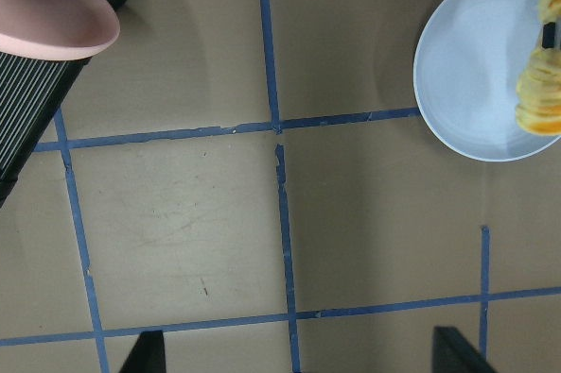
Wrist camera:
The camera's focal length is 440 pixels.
TCP to the pink plate @ x=17, y=10 along tool axis: 21 cm
claw alignment to the pink plate @ x=17, y=10: left: 21 cm / up: 17 cm
